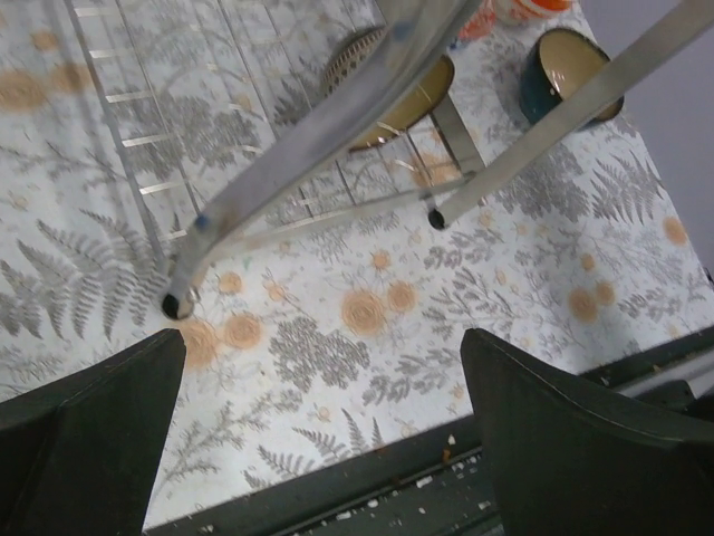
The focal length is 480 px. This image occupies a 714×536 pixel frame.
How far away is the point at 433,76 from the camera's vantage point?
1.258 feet

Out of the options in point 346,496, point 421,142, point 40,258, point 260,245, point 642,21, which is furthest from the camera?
point 642,21

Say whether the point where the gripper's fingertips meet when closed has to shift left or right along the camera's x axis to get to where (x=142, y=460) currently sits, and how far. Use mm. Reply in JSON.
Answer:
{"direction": "left", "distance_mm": 42}

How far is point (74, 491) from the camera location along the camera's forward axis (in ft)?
0.265

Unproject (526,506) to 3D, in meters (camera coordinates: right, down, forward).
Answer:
(0.036, 0.051, 0.104)

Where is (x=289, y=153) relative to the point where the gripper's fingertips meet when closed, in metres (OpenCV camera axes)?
(-0.018, -0.067, 0.048)

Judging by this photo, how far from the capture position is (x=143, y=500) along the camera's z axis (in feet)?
0.367

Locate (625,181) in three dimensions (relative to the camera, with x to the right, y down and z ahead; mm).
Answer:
(341, -110, 626)

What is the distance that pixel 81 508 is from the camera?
84mm

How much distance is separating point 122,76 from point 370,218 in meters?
0.248

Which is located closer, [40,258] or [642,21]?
[40,258]

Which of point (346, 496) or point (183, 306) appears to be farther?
point (346, 496)

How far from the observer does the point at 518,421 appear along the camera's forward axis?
0.108 metres

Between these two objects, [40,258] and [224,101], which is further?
[224,101]

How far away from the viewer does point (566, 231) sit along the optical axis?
551 millimetres

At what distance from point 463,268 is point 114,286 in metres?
0.312

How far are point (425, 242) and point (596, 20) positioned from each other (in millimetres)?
523

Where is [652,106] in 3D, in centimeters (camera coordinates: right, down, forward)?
(42.1, -23.0, 70.4)

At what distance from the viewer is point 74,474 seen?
0.081 metres

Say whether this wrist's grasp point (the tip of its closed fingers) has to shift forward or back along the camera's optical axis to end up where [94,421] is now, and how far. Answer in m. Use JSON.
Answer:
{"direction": "back", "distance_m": 0.061}

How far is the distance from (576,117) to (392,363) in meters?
0.232

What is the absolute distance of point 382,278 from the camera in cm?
43.4

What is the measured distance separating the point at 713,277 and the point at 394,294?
1.683 feet

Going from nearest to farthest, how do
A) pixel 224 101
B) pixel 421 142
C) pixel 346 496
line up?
pixel 346 496, pixel 224 101, pixel 421 142

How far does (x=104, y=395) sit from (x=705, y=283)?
727 millimetres

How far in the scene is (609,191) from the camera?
60.6cm

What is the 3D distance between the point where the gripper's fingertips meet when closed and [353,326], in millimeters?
261
